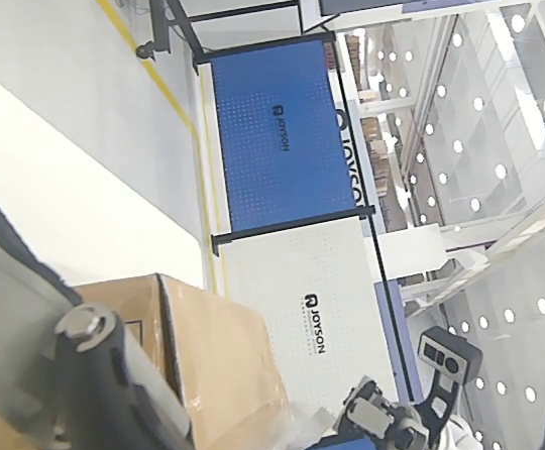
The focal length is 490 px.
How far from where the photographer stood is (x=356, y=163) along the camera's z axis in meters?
3.350

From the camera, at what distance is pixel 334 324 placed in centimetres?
310.3

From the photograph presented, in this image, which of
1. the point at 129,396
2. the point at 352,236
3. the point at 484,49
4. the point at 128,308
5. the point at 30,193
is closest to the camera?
the point at 129,396

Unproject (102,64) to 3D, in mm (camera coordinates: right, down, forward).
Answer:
(-728, -695, 2188)

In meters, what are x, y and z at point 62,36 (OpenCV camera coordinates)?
(-0.771, -0.694, 1.878)

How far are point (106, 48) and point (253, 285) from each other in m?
1.700

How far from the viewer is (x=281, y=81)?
3.626 meters

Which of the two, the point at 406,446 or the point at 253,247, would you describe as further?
the point at 253,247

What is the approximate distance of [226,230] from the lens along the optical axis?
11.153 feet

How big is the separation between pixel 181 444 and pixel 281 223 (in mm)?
3261

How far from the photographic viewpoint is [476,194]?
19.897 ft

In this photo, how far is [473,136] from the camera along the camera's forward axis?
19.318 ft

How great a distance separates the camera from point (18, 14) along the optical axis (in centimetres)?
162.7

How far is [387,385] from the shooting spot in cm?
293.7

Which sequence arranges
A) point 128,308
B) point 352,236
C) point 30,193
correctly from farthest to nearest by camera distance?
point 352,236, point 30,193, point 128,308

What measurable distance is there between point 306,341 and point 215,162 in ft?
4.542

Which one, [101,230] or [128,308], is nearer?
[128,308]

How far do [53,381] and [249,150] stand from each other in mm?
3476

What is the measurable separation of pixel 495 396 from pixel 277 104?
5.788 meters

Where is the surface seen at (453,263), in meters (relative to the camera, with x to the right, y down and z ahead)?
(2.544, 0.568, 6.599)

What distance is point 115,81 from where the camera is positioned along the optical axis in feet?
7.566

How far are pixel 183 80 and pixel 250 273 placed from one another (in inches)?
54.91

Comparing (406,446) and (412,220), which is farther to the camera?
(412,220)
